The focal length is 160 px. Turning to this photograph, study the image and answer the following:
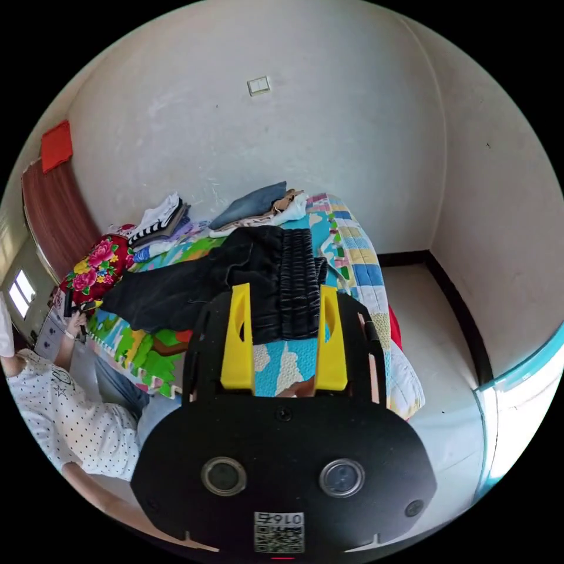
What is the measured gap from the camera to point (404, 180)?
1.049 metres

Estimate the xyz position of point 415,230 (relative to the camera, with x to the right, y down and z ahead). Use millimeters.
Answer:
(1456, -602, 1382)

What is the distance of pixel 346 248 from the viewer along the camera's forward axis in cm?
62.3

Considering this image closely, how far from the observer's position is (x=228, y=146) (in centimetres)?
101.0

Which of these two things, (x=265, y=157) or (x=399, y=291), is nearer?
(x=265, y=157)

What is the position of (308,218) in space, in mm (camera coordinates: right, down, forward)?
(155, -384, 891)

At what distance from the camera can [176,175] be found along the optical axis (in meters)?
1.158

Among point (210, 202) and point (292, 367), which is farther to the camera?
point (210, 202)

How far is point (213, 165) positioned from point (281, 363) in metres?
1.545

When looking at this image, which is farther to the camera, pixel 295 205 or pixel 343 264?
pixel 295 205

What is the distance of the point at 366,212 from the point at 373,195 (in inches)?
7.36

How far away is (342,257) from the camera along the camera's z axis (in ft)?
1.929

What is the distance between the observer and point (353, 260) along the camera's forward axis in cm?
56.7

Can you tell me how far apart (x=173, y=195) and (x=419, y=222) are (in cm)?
253.3

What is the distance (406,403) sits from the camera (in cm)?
25.5

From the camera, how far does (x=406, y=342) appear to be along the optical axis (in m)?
1.142

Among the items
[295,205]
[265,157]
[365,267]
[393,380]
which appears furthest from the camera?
[265,157]

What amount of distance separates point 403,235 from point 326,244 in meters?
1.444

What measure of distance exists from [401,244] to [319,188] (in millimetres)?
1132

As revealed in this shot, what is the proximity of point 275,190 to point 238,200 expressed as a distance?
38.9 centimetres

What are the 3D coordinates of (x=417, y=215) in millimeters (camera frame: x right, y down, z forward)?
(1400, -725, 1256)

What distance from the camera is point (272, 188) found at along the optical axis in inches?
40.24

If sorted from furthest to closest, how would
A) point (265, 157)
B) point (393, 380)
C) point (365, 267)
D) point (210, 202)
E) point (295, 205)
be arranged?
point (210, 202) → point (265, 157) → point (295, 205) → point (365, 267) → point (393, 380)
